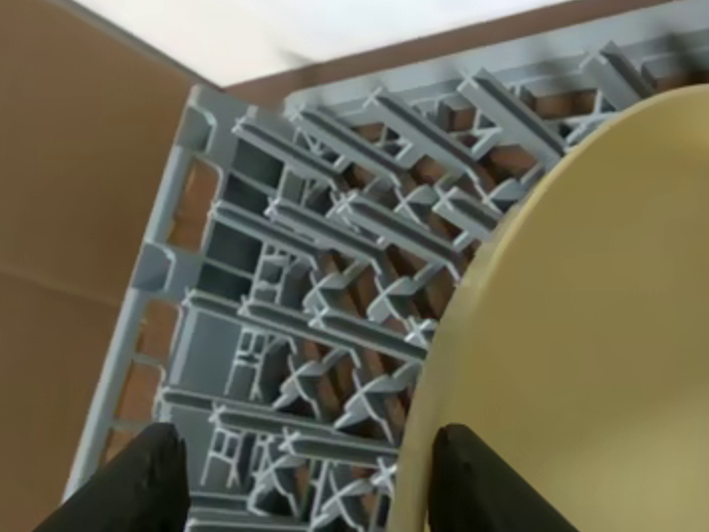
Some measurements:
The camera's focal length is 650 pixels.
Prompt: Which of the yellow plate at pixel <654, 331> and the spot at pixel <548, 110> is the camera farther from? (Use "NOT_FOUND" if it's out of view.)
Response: the spot at pixel <548, 110>

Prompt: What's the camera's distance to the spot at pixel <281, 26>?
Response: about 457 mm

